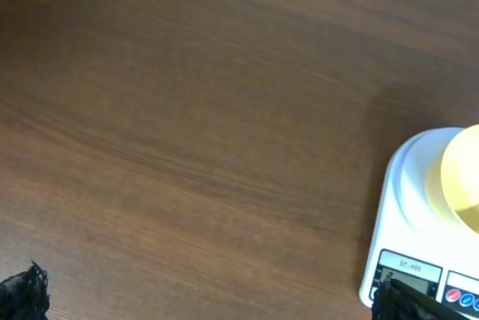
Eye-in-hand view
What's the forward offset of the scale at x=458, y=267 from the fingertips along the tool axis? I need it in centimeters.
21.7 centimeters from the fingertips.
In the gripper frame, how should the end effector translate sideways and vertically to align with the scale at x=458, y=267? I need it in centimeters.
Move the gripper 25.6 centimeters to the right and 18.2 centimeters down.
